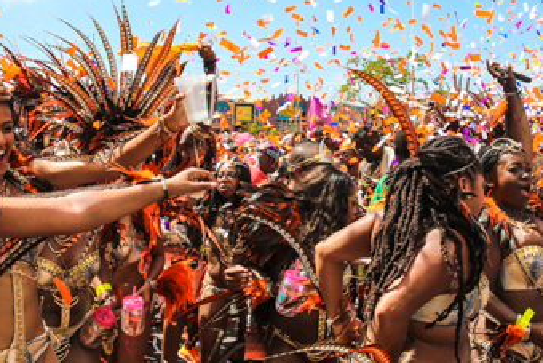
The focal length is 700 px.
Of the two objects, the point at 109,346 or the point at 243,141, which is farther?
the point at 243,141

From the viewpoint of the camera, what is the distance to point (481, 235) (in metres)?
2.85

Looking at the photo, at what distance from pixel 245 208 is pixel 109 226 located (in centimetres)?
72

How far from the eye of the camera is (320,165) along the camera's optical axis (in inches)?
157

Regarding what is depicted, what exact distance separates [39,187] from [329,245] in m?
1.45

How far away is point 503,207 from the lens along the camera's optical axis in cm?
397

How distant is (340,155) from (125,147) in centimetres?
577

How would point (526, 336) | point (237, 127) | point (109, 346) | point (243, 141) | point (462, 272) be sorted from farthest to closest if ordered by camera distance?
point (237, 127)
point (243, 141)
point (109, 346)
point (526, 336)
point (462, 272)

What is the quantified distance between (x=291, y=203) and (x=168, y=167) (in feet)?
4.50

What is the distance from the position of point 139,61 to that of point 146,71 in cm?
11

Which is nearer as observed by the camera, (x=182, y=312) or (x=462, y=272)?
(x=462, y=272)

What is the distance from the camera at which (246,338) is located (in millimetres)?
3991

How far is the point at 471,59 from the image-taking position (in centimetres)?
1287

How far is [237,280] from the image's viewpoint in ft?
13.0

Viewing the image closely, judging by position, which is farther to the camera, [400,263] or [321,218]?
[321,218]

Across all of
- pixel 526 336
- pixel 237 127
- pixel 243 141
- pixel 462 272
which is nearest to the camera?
pixel 462 272

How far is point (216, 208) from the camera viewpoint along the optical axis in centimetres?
449

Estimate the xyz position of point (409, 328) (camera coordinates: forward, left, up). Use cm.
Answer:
(280, -56, -58)

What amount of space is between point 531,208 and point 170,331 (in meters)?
2.59

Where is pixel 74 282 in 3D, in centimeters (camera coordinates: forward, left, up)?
(345, 93, -47)

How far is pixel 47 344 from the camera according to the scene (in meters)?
3.01

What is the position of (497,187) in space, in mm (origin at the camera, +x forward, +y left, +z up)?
(3928, -1298, -37)

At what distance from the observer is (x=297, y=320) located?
12.3ft
